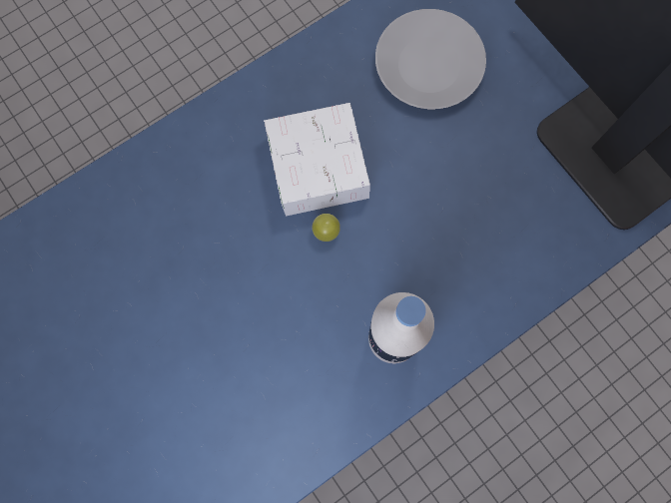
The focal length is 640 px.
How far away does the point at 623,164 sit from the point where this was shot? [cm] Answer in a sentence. That's 95.1 cm.
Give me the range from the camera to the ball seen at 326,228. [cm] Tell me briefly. Roughly 94.9 cm from the viewpoint.
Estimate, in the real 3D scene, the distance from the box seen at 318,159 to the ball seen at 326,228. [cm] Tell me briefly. Approximately 10.3 cm.
